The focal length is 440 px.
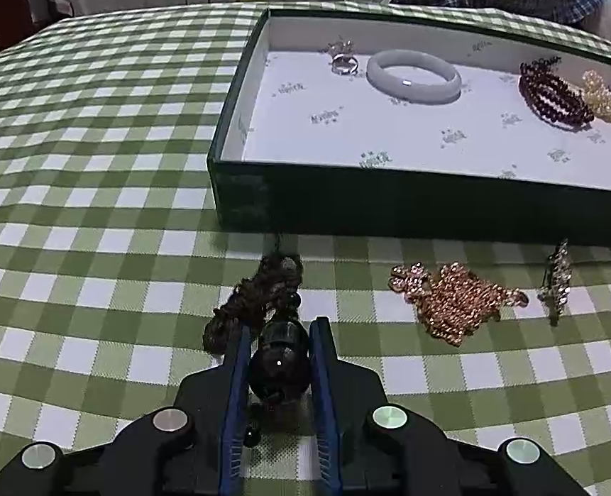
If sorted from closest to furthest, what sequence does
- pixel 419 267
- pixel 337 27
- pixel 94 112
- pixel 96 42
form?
pixel 419 267, pixel 94 112, pixel 337 27, pixel 96 42

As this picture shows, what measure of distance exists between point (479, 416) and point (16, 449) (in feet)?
0.508

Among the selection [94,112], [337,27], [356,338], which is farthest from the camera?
[337,27]

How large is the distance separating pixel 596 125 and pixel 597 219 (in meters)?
0.157

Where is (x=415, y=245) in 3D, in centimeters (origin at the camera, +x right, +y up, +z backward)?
(4.7, 0.1, -18.3)

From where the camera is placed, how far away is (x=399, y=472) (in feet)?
0.215

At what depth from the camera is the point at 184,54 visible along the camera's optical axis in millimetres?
321

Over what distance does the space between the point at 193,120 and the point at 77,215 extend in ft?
0.309

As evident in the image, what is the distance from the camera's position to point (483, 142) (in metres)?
0.240

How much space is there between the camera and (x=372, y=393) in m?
0.087

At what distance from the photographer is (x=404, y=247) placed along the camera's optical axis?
18.2 centimetres

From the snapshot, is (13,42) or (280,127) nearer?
(280,127)

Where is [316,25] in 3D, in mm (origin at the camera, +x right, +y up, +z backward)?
(10, 171, -307)

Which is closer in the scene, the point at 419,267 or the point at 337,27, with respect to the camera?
the point at 419,267

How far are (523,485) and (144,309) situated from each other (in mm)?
138

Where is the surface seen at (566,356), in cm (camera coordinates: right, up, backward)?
(10.2, -4.3, -14.5)

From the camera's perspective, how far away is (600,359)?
0.469 ft

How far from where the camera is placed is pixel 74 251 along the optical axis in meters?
0.172

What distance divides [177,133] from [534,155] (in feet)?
0.698

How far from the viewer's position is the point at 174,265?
17.0cm

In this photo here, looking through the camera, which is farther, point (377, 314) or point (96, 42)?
point (96, 42)

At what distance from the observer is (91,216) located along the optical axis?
187mm
